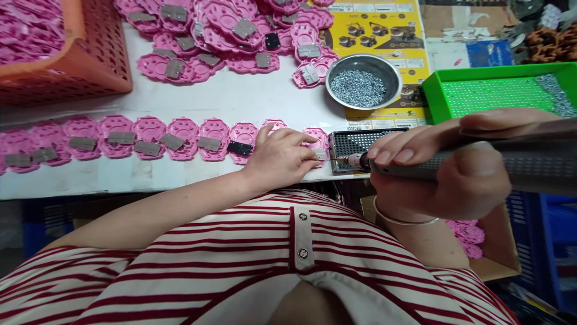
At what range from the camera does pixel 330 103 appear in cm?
27.6

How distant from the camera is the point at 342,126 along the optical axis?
0.269 m

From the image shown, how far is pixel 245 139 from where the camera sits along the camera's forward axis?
0.871 feet

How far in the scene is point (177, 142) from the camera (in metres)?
0.255

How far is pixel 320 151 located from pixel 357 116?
11.8 cm

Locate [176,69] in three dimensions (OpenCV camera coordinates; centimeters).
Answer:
(-18.8, -20.7, 25.5)

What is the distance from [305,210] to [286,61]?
34.8 centimetres

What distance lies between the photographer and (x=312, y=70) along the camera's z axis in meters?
0.264

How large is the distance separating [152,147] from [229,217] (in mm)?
217

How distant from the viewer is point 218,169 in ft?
0.871

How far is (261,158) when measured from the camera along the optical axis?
0.194 meters

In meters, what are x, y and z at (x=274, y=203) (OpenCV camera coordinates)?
(-0.017, 0.068, 0.188)

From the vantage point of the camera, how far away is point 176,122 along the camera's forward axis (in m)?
0.266

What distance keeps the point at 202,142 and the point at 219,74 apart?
17.3 cm

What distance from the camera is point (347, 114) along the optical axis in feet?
0.905

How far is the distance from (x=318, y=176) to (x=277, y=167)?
0.110 metres

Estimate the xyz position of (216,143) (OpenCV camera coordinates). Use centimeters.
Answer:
(-12.2, -4.3, 25.3)
